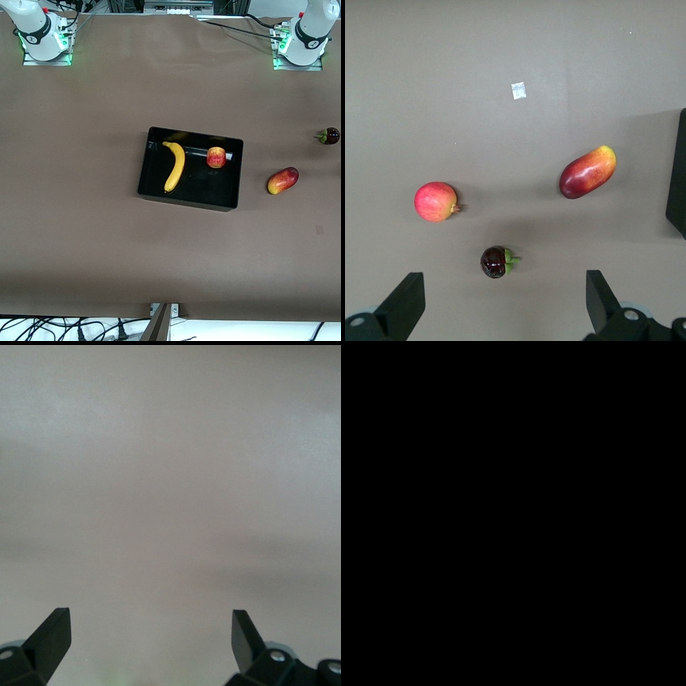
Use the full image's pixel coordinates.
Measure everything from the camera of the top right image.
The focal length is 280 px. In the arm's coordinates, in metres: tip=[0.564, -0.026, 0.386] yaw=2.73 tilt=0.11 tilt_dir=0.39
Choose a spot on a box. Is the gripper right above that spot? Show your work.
Box: at (681, 171)
Spot straight below the gripper: (534, 171)
Offset right in the picture ≈ 0.265 m
Offset up in the picture ≈ 0.005 m
Picture right, in the arm's axes = (cos(yaw), sin(yaw)) = (cos(2.73), sin(2.73)) = (-0.916, 0.400)
Picture up, in the arm's axes = (-sin(yaw), cos(yaw)) = (-0.400, -0.916)
Move = offset right · picture right + offset up · picture up = 0.265 · (-0.916, 0.400) + 0.005 · (-0.400, -0.916) = (-0.245, 0.101) m
Goal = tip + move = (0.564, -0.026) + (-0.245, 0.101) = (0.319, 0.075) m
Length of the move = √((-0.245)² + 0.101²) = 0.265 m
Lined up (within 0.02 m)? 0.265 ≥ 0.02, so no
